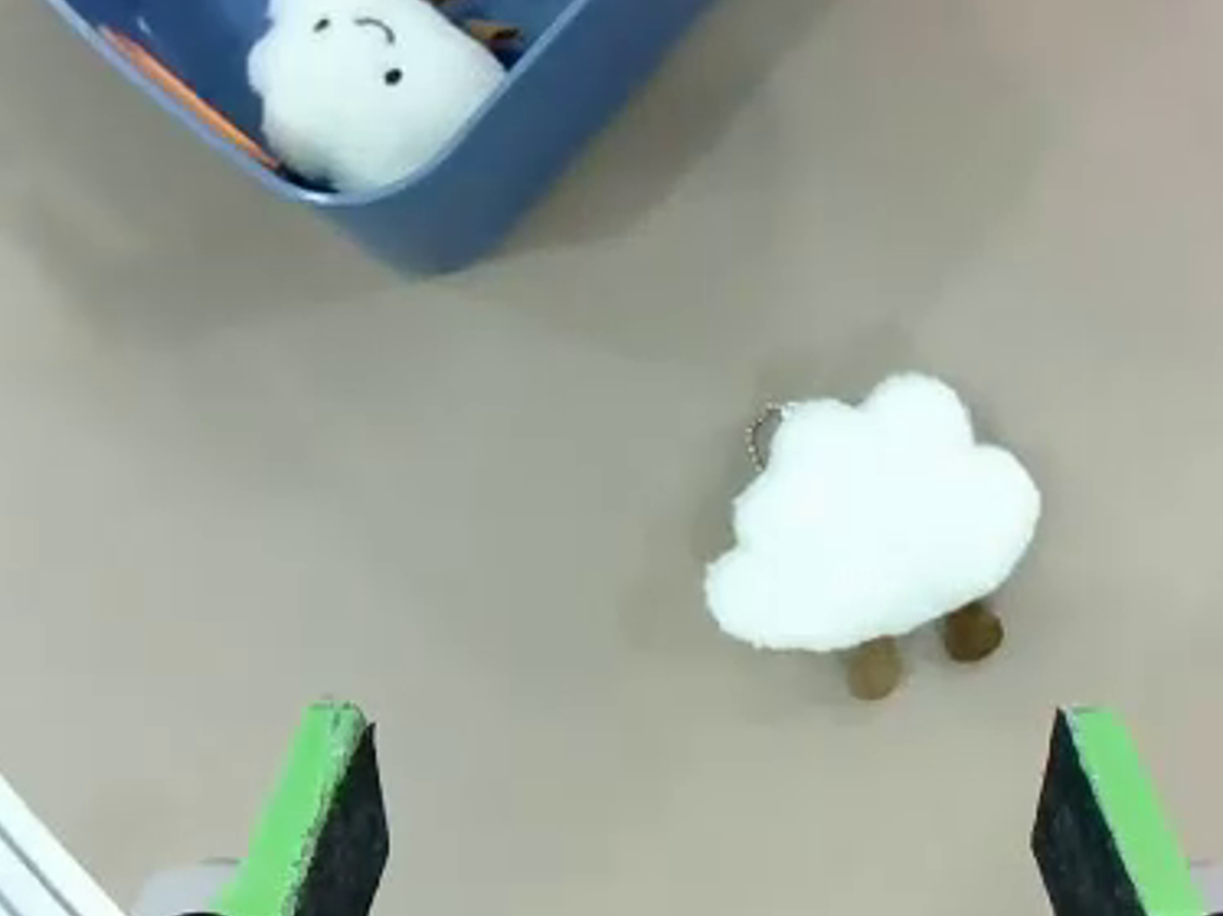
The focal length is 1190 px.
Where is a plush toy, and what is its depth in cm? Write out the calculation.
Location: (881, 525)
Endpoints: (837, 654), (932, 382)
Apparent span = √((932 − 837)² + (654 − 382)²) = 288 px
Real span ≈ 8.7 cm
Depth = focal length × real span ÷ apparent span = 1190 × 8.7 ÷ 288 = 35.9 cm
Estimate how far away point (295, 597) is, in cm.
38.7
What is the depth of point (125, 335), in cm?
40.5
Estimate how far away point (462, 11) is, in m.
0.41
